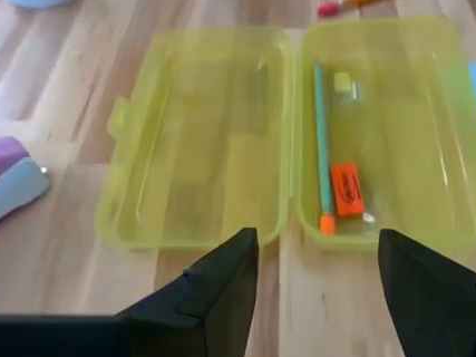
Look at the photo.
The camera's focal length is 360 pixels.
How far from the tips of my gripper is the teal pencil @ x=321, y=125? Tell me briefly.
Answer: My estimate: 21.7 cm.
